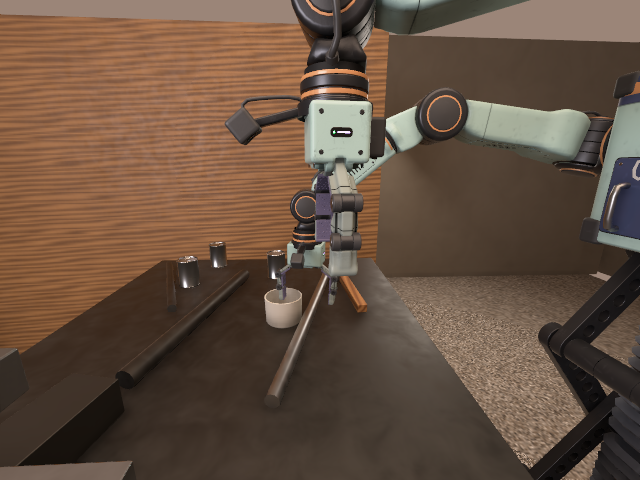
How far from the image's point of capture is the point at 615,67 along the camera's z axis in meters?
2.785

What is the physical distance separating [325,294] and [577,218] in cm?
371.0

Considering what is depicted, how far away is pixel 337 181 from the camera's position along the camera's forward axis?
233 mm

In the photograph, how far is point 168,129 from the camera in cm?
137.4

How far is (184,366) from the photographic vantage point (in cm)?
53.4

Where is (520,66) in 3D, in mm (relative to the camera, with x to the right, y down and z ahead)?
(1942, -1680, 2737)

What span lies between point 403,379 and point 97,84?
68.00 inches

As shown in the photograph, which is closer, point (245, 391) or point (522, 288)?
point (245, 391)

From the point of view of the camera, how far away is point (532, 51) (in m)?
2.709

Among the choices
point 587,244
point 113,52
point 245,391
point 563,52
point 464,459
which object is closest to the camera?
point 464,459

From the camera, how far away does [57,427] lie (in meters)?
0.342

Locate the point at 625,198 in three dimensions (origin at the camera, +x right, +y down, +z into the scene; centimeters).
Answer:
(49.5, -6.7, 45.8)

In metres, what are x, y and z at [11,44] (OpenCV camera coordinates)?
(-1.368, -0.867, 1.253)

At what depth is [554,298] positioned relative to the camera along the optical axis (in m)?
2.722

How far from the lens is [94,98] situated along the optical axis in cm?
132.4

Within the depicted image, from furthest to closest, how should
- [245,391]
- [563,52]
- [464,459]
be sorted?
[563,52] → [245,391] → [464,459]

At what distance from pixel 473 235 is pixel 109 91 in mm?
3316

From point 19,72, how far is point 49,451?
173.7cm

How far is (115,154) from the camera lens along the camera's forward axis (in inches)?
54.70

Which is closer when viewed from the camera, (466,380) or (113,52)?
(113,52)

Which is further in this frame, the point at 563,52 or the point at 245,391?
the point at 563,52

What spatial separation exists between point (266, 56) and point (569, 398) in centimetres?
236.7

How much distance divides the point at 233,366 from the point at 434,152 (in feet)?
9.655
